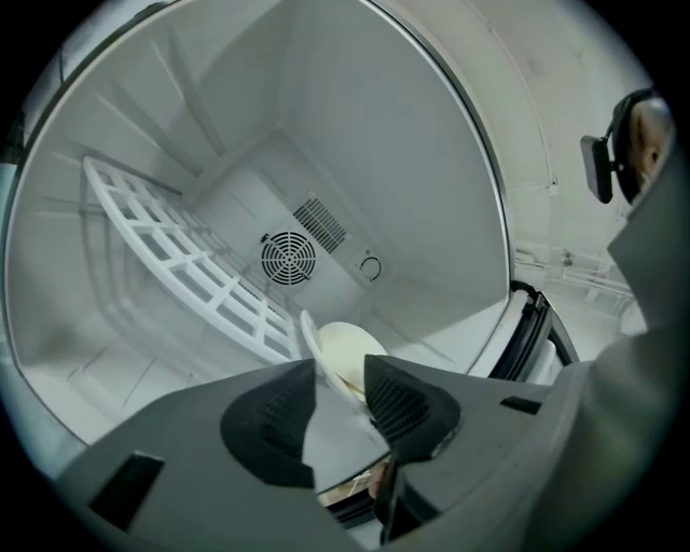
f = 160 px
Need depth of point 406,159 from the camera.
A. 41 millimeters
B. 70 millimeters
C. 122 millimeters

C

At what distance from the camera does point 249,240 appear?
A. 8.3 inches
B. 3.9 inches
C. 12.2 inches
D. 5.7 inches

A

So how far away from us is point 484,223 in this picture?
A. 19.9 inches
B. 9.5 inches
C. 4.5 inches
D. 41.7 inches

C

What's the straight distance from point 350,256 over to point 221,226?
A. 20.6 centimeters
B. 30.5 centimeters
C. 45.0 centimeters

A

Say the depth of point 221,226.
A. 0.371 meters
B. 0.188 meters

B

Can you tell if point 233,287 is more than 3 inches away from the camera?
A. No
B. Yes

B

